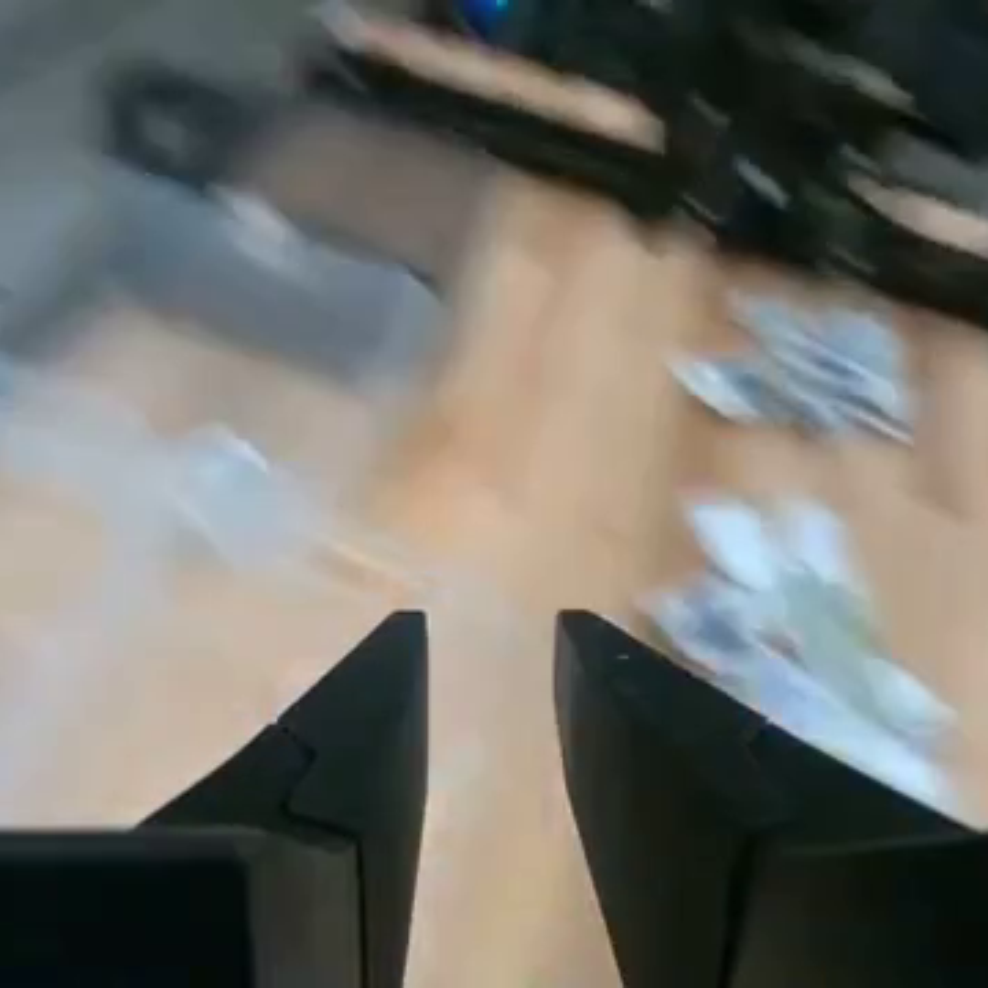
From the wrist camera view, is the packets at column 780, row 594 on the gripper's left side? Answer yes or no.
No.
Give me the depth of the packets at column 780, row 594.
41.6cm.
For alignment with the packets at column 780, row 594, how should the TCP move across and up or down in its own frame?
Right by 16.0cm / down by 12.7cm.
